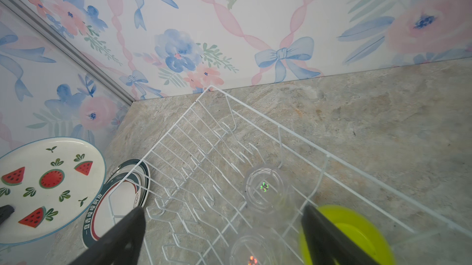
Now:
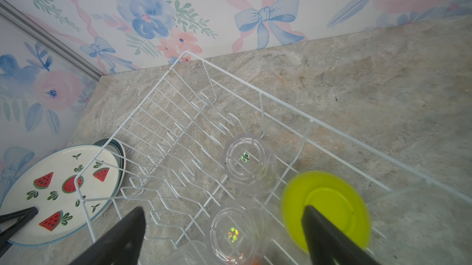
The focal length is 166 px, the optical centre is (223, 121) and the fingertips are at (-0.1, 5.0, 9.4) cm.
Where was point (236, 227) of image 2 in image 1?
[254, 257]
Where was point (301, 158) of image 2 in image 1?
[320, 191]
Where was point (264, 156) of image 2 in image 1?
[282, 187]
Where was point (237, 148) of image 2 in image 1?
[257, 177]
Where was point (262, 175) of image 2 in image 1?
[280, 205]
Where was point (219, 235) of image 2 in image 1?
[237, 263]
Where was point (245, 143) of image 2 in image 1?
[264, 173]
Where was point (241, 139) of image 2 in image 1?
[260, 170]
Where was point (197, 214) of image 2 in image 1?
[214, 241]
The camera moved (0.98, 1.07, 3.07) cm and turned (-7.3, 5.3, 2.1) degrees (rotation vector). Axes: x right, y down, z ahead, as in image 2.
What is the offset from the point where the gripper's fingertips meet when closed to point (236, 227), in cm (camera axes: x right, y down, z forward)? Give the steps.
Same point in image 1: (254, 257)
Lens distortion: small
Corrected for the turn = (254, 257) rotated by (7.3, -5.3, -2.1) degrees = (240, 223)
Disparity in x = 240 − 236 = 4 px, too small to triangulate
Estimated depth ≈ 19.6 cm
Right of the camera ≈ 1.6 cm
Down from the camera ≈ 11.7 cm
From the fingertips = (right, down, depth) − fingertips = (1.6, 11.7, 19.6) − (-0.1, 5.0, 9.4) = (1.7, 6.7, 10.2) cm
Would closing now pinch that exact spot? no
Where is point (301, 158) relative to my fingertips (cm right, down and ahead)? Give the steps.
Same point in image 1: (320, 191)
Lens distortion: small
Corrected for the turn = (320, 191) rotated by (7.3, -5.3, -2.1) degrees = (299, 162)
Disparity in y = 162 − 158 = 4 px, too small to triangulate
Estimated depth ≈ 30.4 cm
Right of the camera ≈ 14.4 cm
Down from the camera ≈ 6.3 cm
From the fingertips = (right, down, depth) − fingertips = (14.4, 6.3, 30.4) − (-0.1, 5.0, 9.4) = (14.5, 1.3, 21.0) cm
Would closing now pinch that exact spot? no
